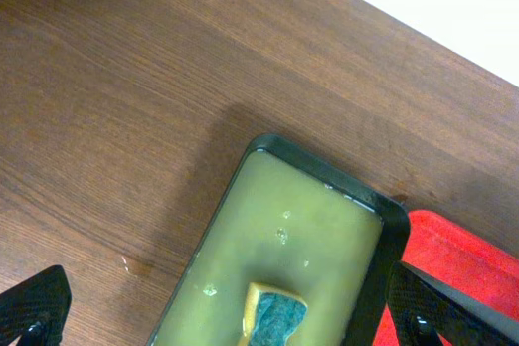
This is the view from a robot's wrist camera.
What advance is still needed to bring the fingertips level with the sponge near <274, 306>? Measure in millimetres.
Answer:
141 mm.
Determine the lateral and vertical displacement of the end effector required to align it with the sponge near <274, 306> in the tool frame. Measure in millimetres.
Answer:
Right: 41 mm / down: 175 mm.
